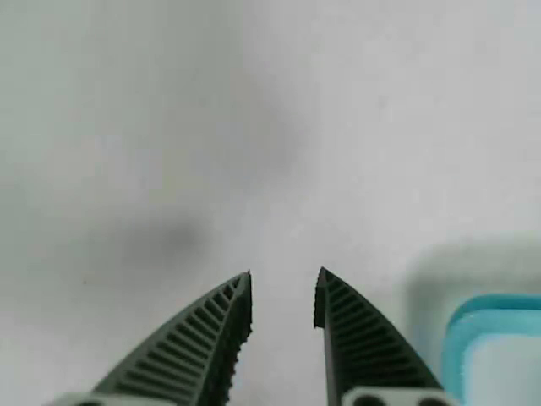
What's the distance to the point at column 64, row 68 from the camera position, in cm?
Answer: Close to 19.2 cm.
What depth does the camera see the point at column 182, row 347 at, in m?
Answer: About 0.093 m from the camera.
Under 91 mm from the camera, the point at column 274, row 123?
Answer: No
